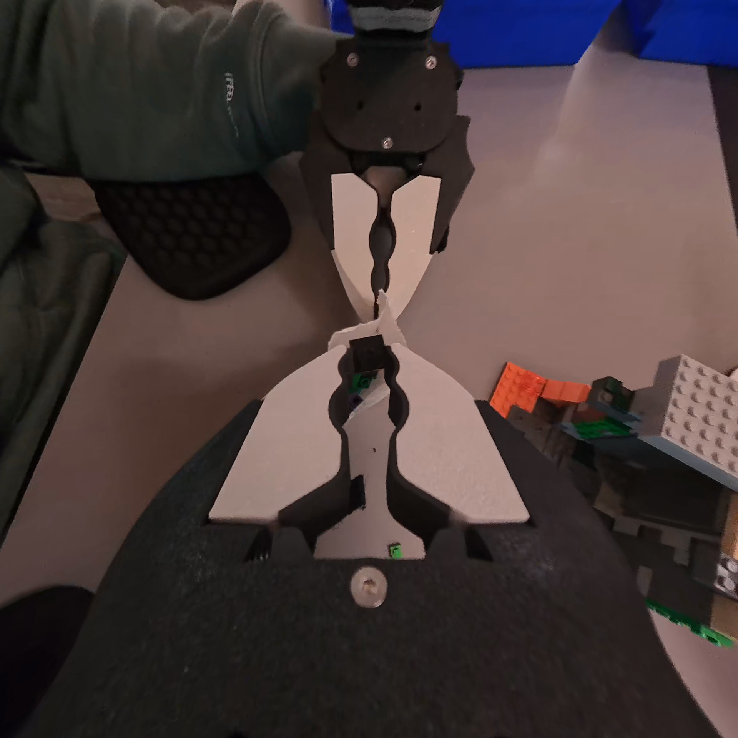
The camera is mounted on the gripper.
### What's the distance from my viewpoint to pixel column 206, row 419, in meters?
0.232

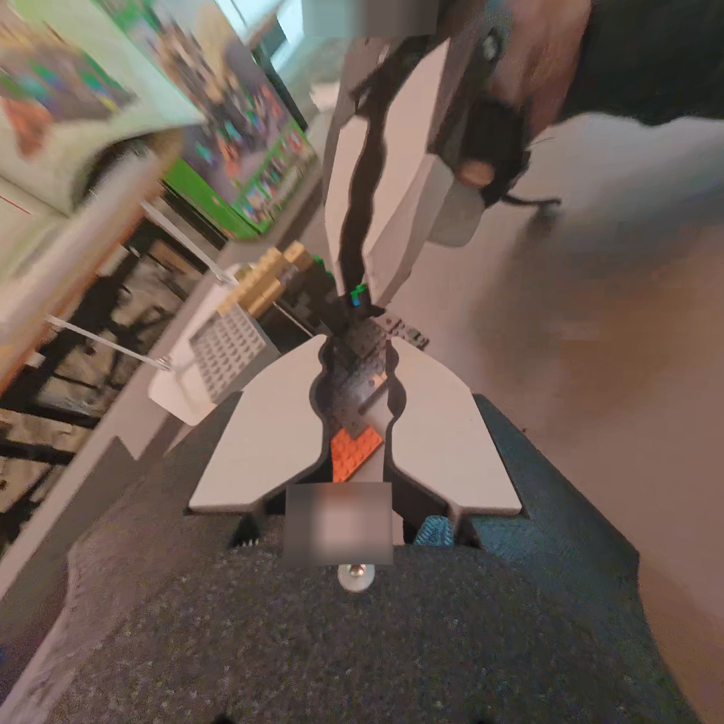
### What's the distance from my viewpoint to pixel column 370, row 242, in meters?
0.120

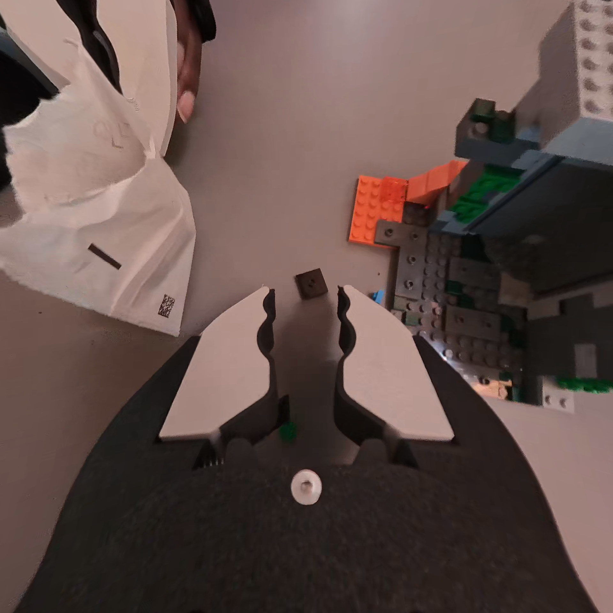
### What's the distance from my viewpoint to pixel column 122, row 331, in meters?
0.153

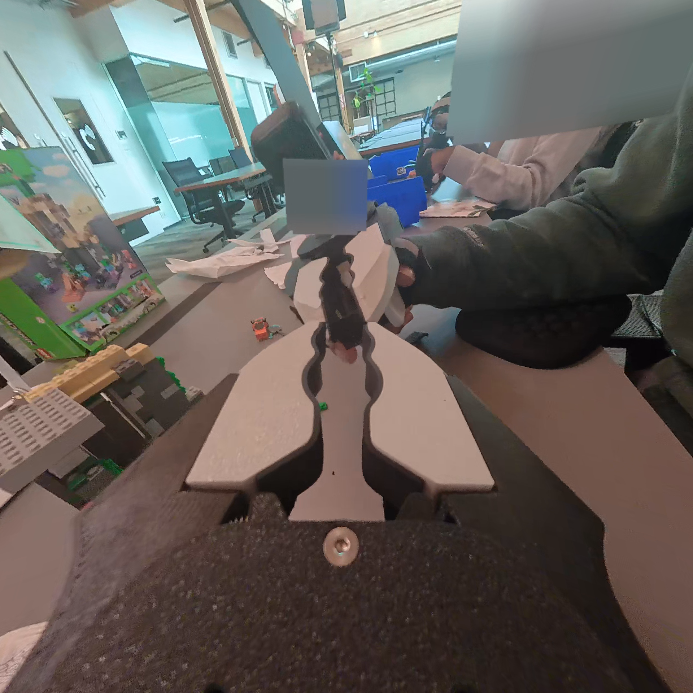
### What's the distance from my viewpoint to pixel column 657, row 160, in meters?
0.238

